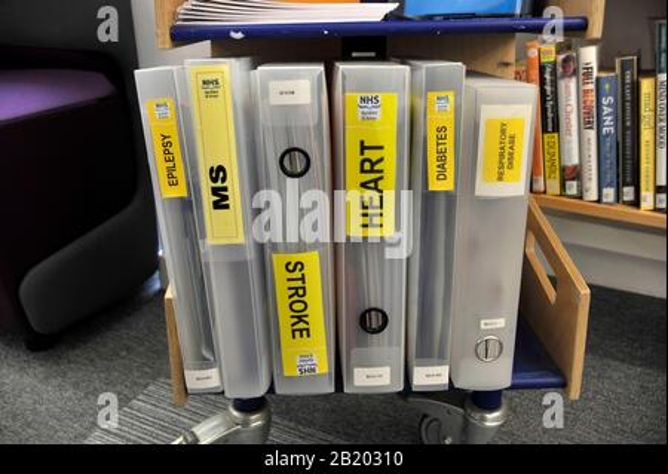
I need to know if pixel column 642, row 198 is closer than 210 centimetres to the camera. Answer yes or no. yes
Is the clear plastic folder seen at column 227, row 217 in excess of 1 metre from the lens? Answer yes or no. no
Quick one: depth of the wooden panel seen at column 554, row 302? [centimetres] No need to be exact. About 91 centimetres.
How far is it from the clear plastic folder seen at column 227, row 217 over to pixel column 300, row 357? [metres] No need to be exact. About 0.16 metres, straight-line.
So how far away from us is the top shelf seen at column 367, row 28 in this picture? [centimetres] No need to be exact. 78 centimetres from the camera.
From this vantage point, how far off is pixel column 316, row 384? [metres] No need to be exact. It's roughly 0.85 metres from the lens.
